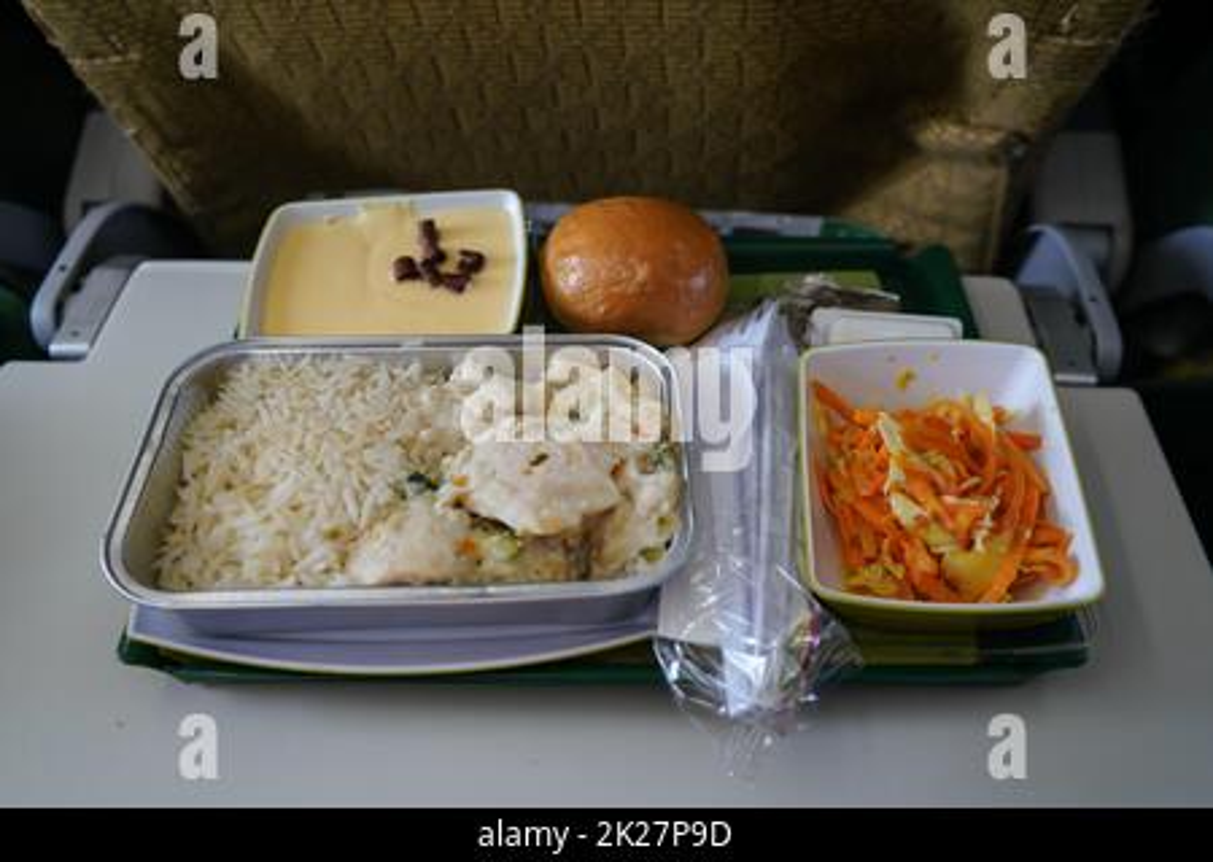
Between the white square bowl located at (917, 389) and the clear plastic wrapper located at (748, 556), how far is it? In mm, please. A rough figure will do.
roughly 99 millimetres

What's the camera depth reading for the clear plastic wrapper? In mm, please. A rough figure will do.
roughly 465 millimetres

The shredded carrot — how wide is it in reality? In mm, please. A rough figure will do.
roughly 95 millimetres

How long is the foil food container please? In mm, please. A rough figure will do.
roughly 180 millimetres

